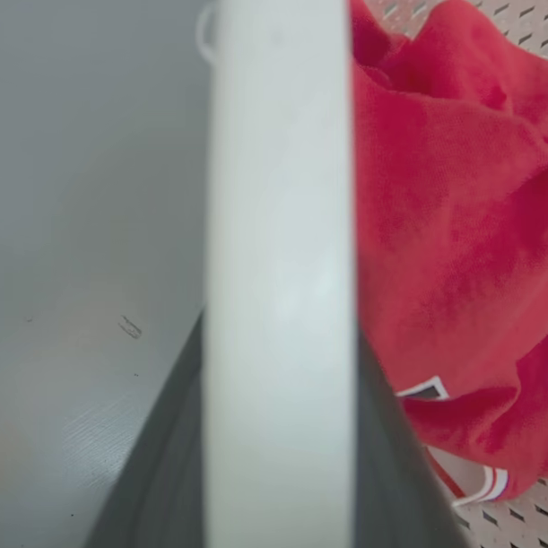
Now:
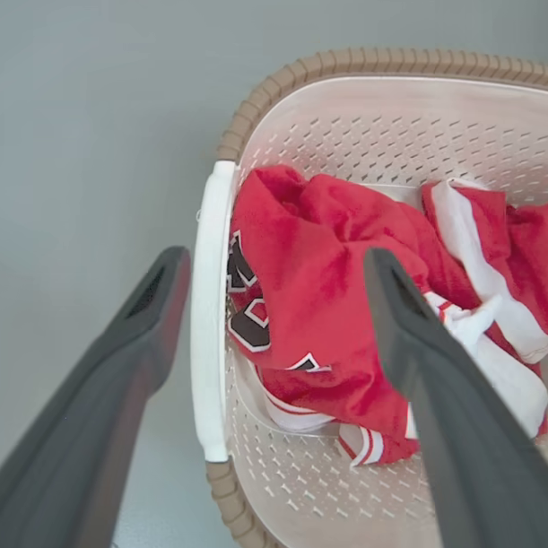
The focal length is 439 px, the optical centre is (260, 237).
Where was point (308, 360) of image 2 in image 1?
moved
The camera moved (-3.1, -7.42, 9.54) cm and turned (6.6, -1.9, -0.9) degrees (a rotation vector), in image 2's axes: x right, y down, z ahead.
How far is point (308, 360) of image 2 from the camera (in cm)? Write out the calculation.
In image 1: it moved, so can't triangulate
Estimated depth ≈ 23.1 cm
